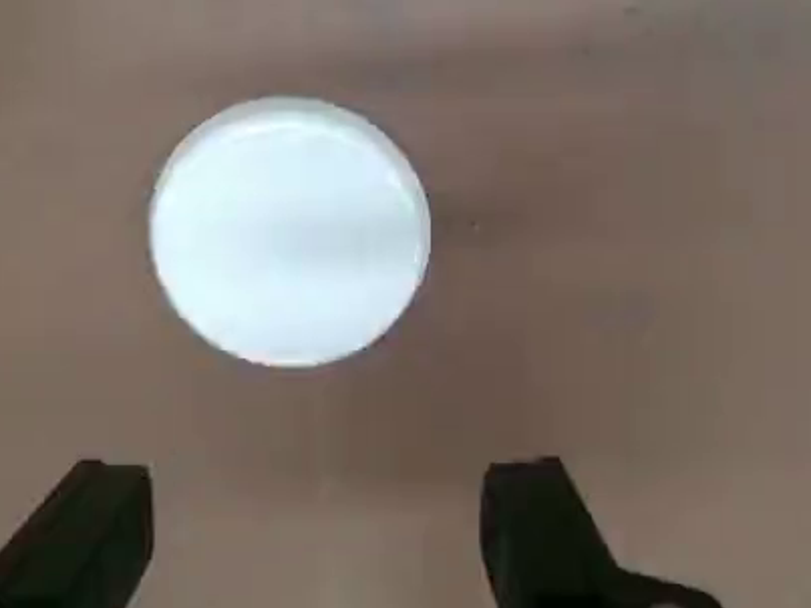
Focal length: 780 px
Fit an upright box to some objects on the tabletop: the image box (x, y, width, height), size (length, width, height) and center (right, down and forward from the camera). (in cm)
- white round plate: [149, 99, 282, 267]; [17.6, 17.2, 3.4]; [-7.4, -4.3, 49.6] cm

